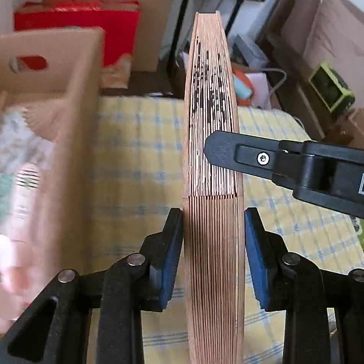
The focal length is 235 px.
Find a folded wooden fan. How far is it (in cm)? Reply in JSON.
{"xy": [211, 100], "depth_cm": 15.0}
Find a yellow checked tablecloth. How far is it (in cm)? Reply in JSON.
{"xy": [142, 154], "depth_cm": 29.3}
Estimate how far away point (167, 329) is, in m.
0.17
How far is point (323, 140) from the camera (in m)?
0.61
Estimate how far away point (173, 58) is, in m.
0.90
